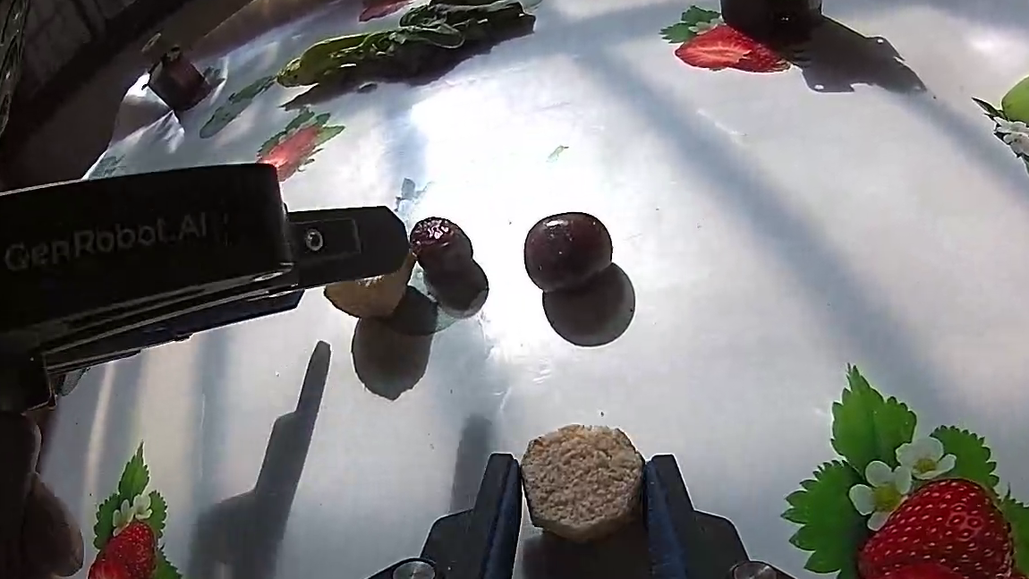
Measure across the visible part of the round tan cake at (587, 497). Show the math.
True span ≈ 2.6 cm
Edges: (574, 424), (595, 540)
Apparent span = √((595 - 574)² + (540 - 424)²) = 118 px
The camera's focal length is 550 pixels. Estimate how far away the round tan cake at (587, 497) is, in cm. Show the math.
Depth = focal length · true span / apparent span = 550 · 2.6 / 118 = 12.1 cm
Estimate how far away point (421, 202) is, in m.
0.22
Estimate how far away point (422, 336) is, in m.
0.17
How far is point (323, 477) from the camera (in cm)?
15.0
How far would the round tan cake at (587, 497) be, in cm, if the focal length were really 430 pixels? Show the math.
Depth = focal length · true span / apparent span = 430 · 2.6 / 118 = 9.5 cm
